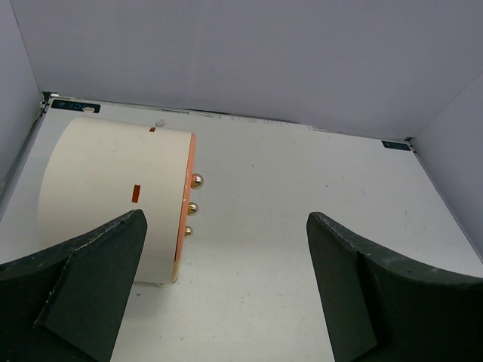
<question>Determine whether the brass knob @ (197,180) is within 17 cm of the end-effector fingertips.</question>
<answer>no</answer>
